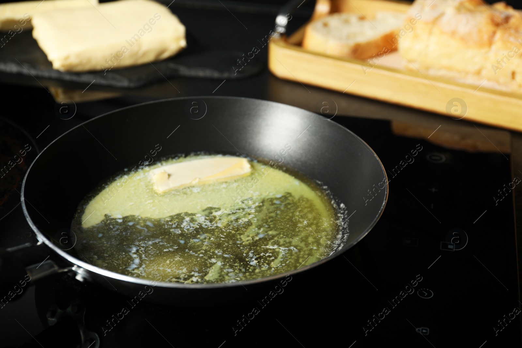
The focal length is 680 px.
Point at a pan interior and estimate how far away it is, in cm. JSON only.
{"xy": [199, 135], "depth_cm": 55.3}
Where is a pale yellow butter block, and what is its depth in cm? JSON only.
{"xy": [198, 172], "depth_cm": 51.1}
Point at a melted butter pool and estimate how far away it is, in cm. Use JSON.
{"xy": [207, 226], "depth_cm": 47.3}
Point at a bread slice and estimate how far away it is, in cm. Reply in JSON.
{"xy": [353, 34], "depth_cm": 66.0}
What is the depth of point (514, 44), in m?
0.566
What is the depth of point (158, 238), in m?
0.459
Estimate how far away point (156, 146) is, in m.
0.545
